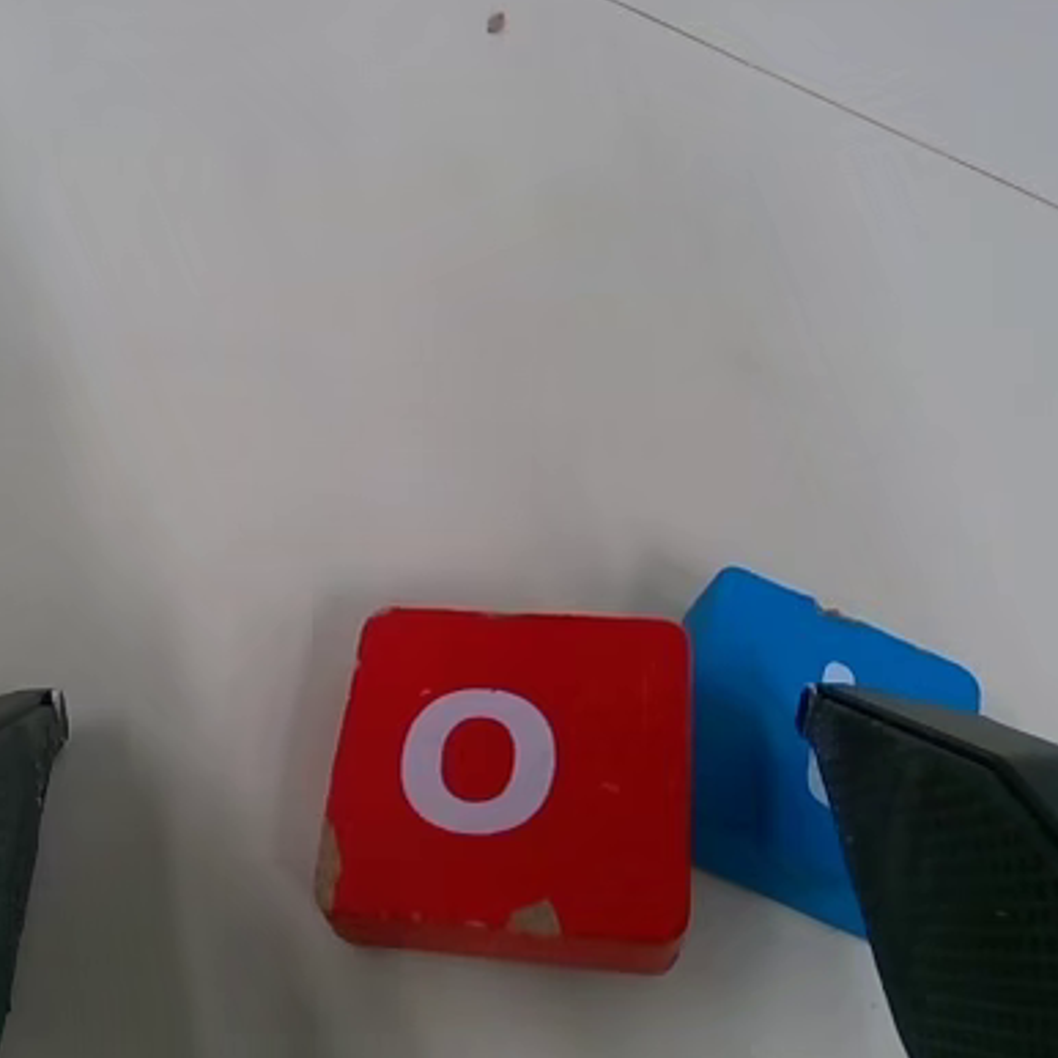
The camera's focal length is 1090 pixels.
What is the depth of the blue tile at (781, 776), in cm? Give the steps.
Real size ≈ 3.0 cm
Edge pixels: (732, 884), (853, 620)
Apparent size = sqrt((853 - 732)^2 + (884 - 620)^2) = 290 px
Distance = focal length * real size / apparent size = 1090 * 3.0 / 290 = 11.3 cm
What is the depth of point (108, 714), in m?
0.11
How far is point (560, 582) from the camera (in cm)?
12.3
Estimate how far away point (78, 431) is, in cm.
12.1
